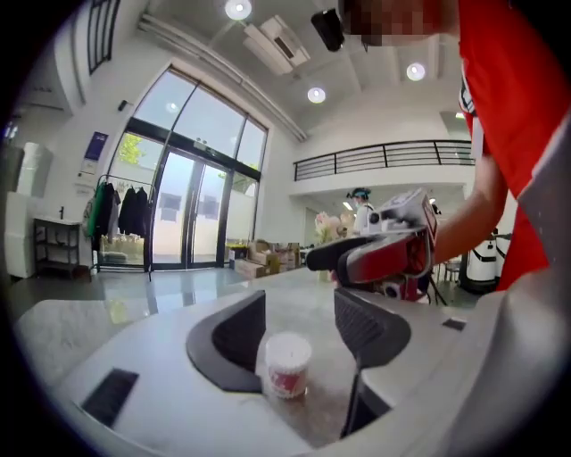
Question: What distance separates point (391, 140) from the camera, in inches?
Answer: 114.6 inches

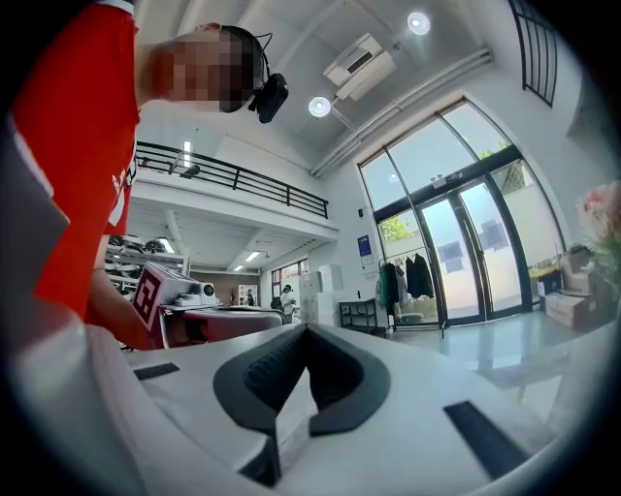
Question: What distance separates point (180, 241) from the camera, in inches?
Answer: 131.5 inches

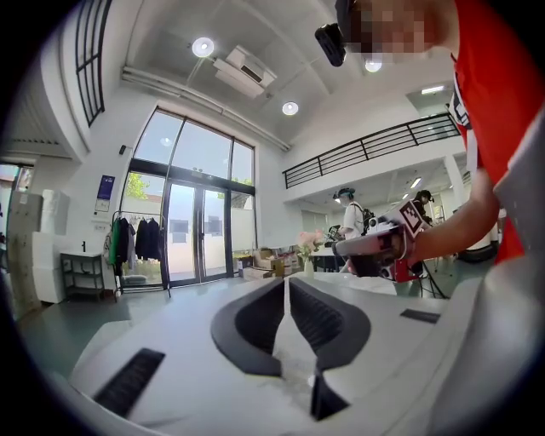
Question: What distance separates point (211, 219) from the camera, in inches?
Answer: 127.8 inches

